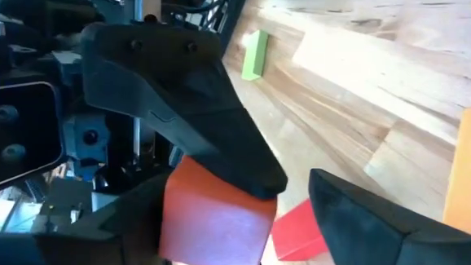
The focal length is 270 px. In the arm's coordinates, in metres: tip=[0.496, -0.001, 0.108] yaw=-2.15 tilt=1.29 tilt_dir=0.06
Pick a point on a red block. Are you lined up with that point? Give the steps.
Red block: pixel (299, 243)
Where the gripper would land if lowered vertically: (417, 212)
Gap right in the picture ≈ -0.069 m
Gap up in the picture ≈ -0.010 m
Picture right, in the arm's axes = (cos(yaw), sin(yaw)) = (cos(-2.15), sin(-2.15)) = (-0.547, -0.837)
Picture up, in the arm's axes = (-sin(yaw), cos(yaw)) = (0.837, -0.547)
Move = gap right × picture right + gap up × picture up = -0.069 × (-0.547, -0.837) + (-0.010) × (0.837, -0.547) = (0.029, 0.063) m
Target = tip + move = (0.496, -0.001) + (0.029, 0.063) = (0.525, 0.062) m
Length of the move = √(0.029² + 0.063²) = 0.069 m
Lined up (within 0.02 m)? 0.069 ≥ 0.02, so no
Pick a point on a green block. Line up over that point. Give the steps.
Green block: pixel (256, 47)
Where the gripper would land if lowered vertically: (417, 212)
Gap right in the picture ≈ -0.104 m
Gap up in the picture ≈ 0.232 m
Picture right, in the arm's axes = (cos(yaw), sin(yaw)) = (cos(-2.15), sin(-2.15)) = (-0.547, -0.837)
Picture up, in the arm's axes = (-sin(yaw), cos(yaw)) = (0.837, -0.547)
Move = gap right × picture right + gap up × picture up = -0.104 × (-0.547, -0.837) + 0.232 × (0.837, -0.547) = (0.251, -0.040) m
Target = tip + move = (0.496, -0.001) + (0.251, -0.040) = (0.747, -0.041) m
Length of the move = √(0.251² + (-0.040)²) = 0.254 m
Lined up already (within 0.02 m)? 0.254 ≥ 0.02, so no
